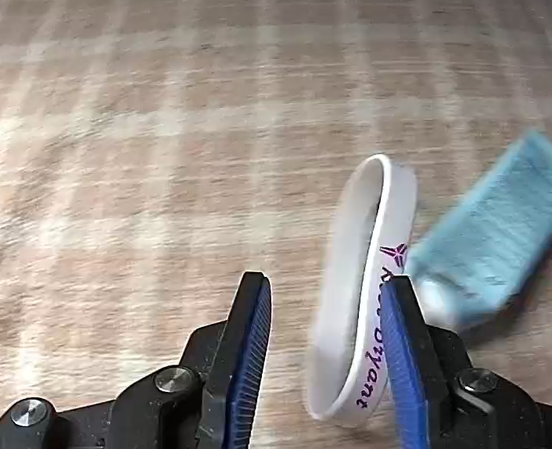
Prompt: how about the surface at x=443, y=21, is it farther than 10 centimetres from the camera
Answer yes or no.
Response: Yes

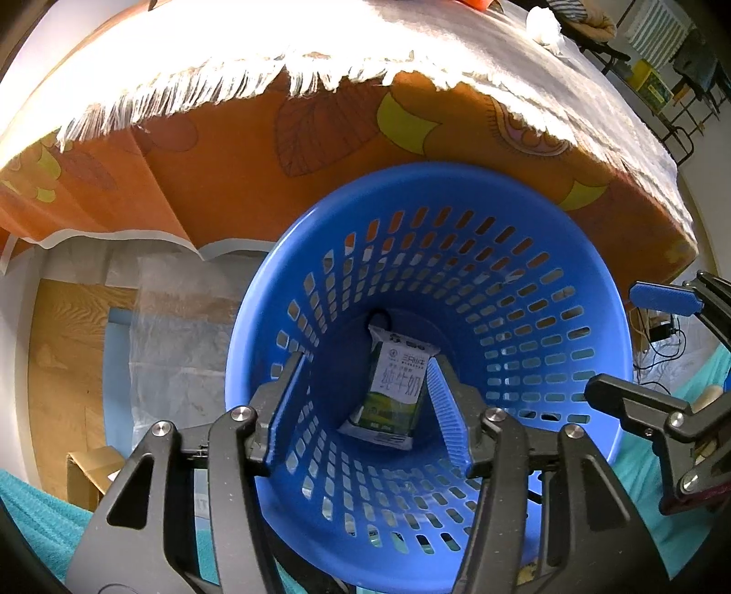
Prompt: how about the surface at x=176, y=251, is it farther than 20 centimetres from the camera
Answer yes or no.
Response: Yes

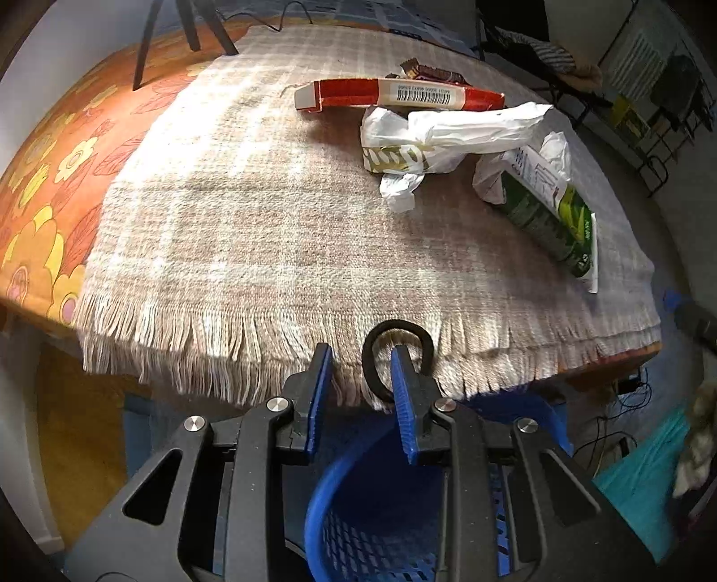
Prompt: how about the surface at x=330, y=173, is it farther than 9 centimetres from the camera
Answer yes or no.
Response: Yes

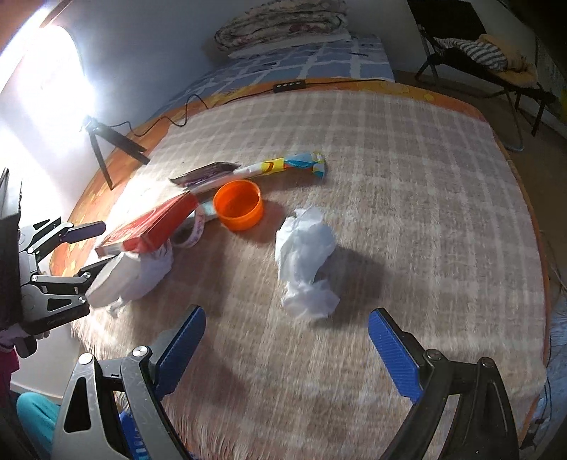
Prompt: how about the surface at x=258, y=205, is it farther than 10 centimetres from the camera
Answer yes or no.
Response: Yes

